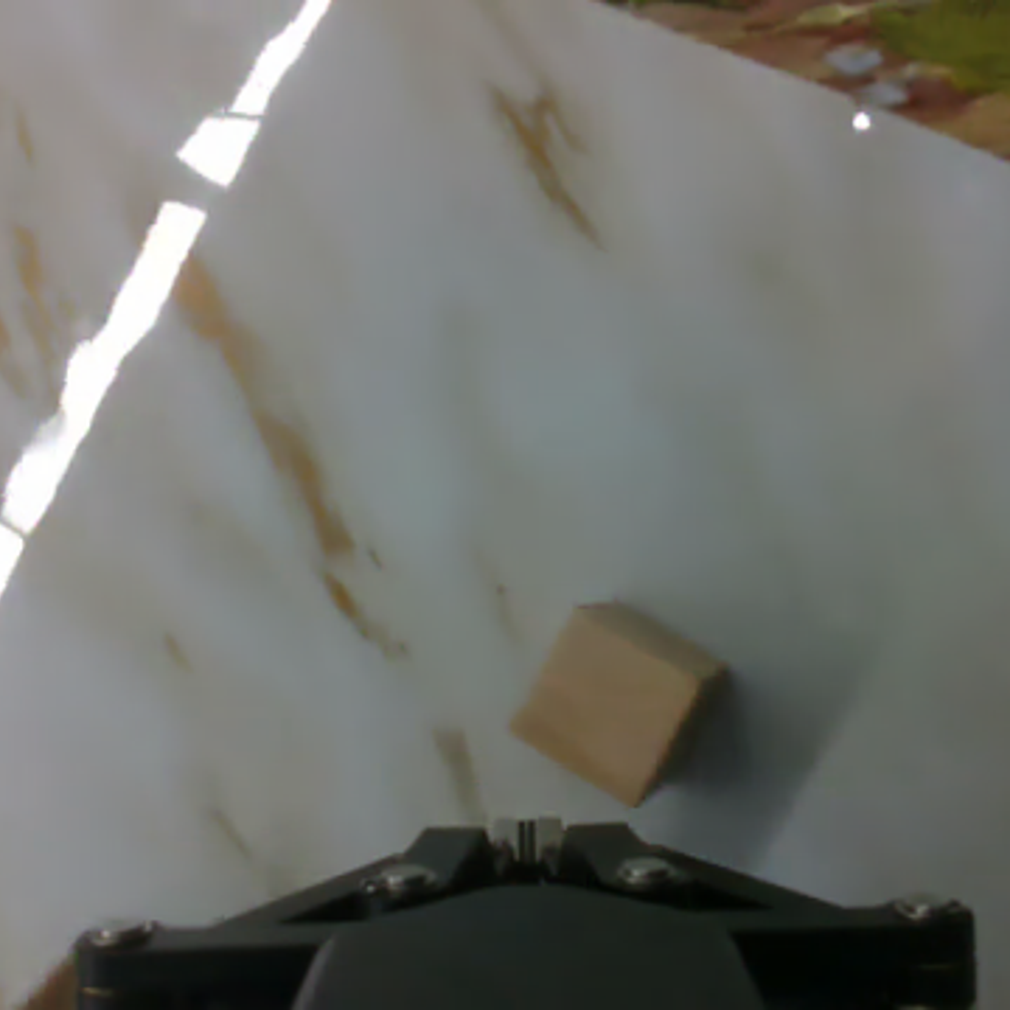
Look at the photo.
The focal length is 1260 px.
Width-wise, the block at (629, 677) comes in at 3cm.
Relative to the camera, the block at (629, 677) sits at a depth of 25cm.
